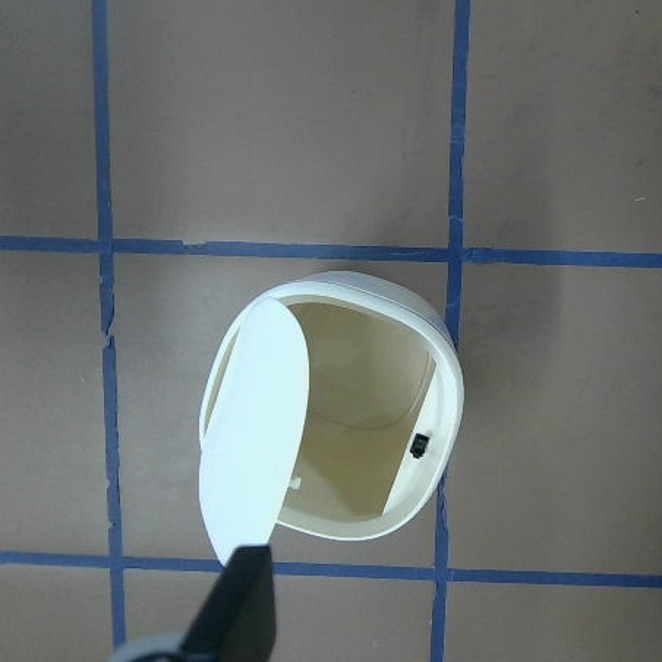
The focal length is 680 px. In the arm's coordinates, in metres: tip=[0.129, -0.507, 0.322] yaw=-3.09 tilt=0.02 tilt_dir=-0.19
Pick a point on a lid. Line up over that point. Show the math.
Lid: pixel (251, 443)
Where the gripper would land: (458, 393)
Gap right in the picture ≈ -0.092 m
Gap up in the picture ≈ -0.009 m
Picture right, in the arm's axes = (cos(yaw), sin(yaw)) = (cos(-3.09), sin(-3.09)) = (-0.999, -0.052)
Picture up, in the arm's axes = (-sin(yaw), cos(yaw)) = (0.052, -0.999)
Move = gap right · picture right + gap up · picture up = -0.092 · (-0.999, -0.052) + (-0.009) · (0.052, -0.999) = (0.091, 0.014) m
Target = tip + move = (0.129, -0.507) + (0.091, 0.014) = (0.220, -0.493) m
Distance to move = √(0.091² + 0.014²) = 0.092 m
Lined up to begin with (within 0.02 m)? 0.092 ≥ 0.02, so no
